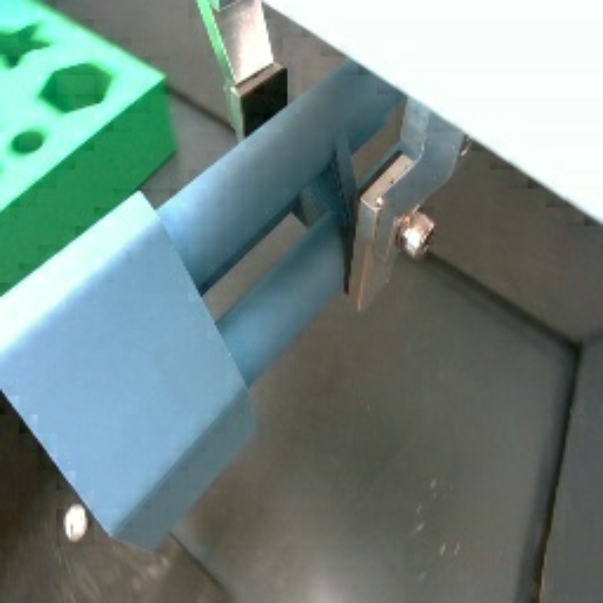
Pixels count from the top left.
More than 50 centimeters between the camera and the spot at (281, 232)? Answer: no
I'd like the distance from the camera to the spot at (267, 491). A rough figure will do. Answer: 19 centimeters
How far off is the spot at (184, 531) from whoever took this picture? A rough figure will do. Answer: 18 centimeters
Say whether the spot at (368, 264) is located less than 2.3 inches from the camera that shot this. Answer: no
